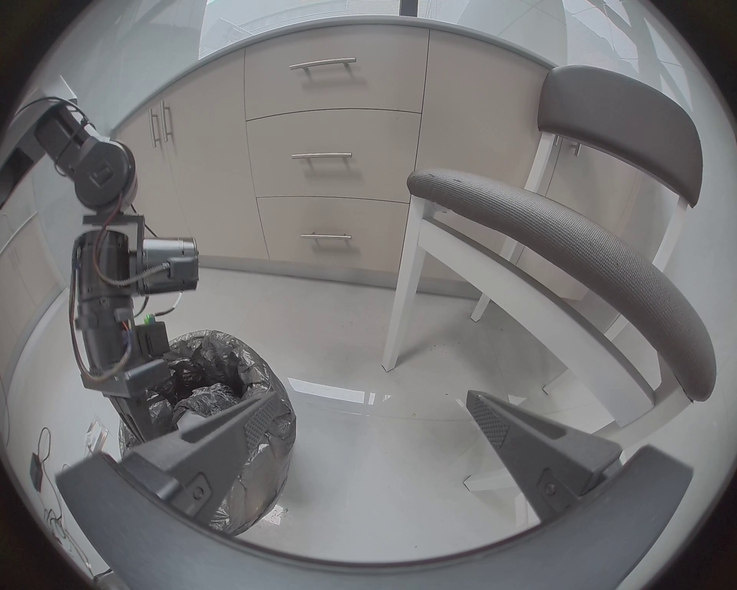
**Question:** What's the distance to the spot at pixel <200, 241> from the camera position?
**Answer:** 24.8 inches

**Question:** Judging from the image, how far is the spot at pixel <336, 113> from the spot at pixel <511, 360>?
**Answer:** 32.8 inches

**Question:** how far between the spot at pixel <273, 356> and the spot at pixel <436, 175>
**Answer:** 21.5 inches

**Question:** Range to the spot at pixel <273, 356>?
**Answer:** 19.8 inches

**Question:** From this vantage point, how far off is the spot at pixel <336, 113>?
**Answer:** 14.0 inches

